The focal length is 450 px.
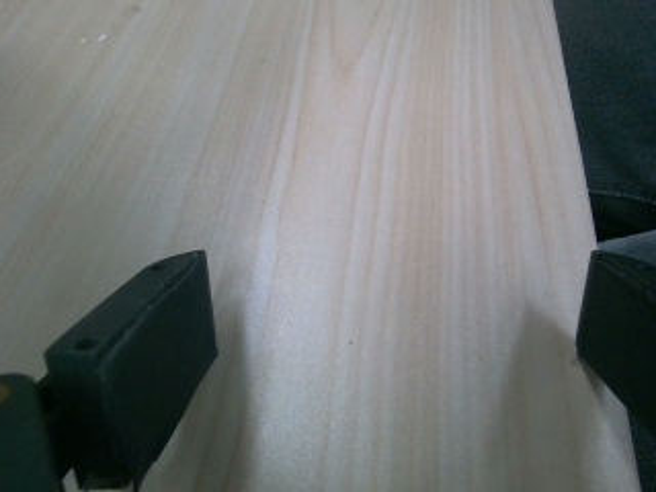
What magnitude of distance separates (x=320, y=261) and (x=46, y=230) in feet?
0.235

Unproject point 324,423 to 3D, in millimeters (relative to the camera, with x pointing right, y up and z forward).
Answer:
(-1, -37, 94)

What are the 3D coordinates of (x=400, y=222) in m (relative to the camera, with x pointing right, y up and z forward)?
(0.019, 0.006, 0.117)

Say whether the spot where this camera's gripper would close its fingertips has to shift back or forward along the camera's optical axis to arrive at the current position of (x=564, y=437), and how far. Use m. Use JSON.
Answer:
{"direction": "back", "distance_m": 0.022}

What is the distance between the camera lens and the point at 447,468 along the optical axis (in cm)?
8.9

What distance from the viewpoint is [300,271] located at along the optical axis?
111 millimetres

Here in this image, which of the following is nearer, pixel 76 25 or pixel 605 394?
pixel 605 394

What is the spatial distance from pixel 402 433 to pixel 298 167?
0.074 m

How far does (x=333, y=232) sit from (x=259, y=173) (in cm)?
2.8

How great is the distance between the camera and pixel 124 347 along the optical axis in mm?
64

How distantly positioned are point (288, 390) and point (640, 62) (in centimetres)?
27.3

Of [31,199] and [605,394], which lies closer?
[605,394]

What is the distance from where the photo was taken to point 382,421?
94 millimetres

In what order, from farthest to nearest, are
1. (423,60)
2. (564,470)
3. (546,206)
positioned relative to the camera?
(423,60), (546,206), (564,470)

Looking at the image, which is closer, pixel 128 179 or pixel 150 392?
pixel 150 392

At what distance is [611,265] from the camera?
0.075 meters

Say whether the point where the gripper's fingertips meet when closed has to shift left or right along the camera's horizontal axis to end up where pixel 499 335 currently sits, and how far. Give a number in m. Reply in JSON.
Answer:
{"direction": "right", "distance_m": 0.024}

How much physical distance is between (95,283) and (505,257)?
10.2 cm

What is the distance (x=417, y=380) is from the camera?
0.098m

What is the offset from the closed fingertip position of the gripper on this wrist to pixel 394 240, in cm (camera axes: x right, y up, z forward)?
(0.1, 0.9, 0.1)

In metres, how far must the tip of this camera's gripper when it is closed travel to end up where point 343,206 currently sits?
0.023

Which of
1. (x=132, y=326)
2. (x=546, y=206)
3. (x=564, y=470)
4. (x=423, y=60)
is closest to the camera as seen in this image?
(x=132, y=326)

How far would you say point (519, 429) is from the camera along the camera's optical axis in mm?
92

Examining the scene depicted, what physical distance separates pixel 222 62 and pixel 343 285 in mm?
89

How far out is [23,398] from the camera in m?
0.058

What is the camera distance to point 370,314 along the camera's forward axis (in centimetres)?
10.5

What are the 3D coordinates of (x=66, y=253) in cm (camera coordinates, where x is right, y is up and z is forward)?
(-6.5, -0.2, 11.5)
